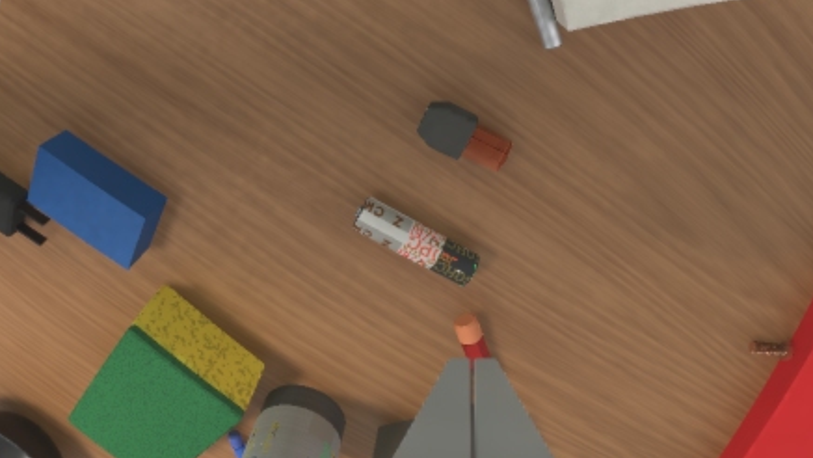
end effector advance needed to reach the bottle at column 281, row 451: 5.7 centimeters
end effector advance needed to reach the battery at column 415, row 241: 8.2 centimeters
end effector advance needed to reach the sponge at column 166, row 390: 6.1 centimeters
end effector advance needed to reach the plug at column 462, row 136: 8.2 centimeters
